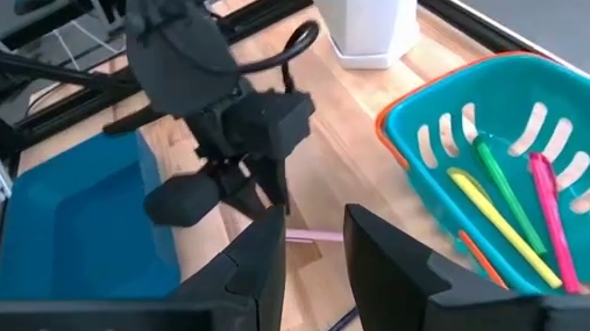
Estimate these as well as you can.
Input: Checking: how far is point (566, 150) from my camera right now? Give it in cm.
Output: It's roughly 35.9 cm from the lens.
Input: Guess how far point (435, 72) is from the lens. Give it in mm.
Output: Roughly 510 mm.
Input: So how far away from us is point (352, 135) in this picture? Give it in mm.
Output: Around 483 mm.
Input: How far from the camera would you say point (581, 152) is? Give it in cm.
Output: Looks like 34.7 cm.
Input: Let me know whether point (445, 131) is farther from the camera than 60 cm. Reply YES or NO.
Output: NO
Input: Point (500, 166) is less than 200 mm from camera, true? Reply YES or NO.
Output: NO
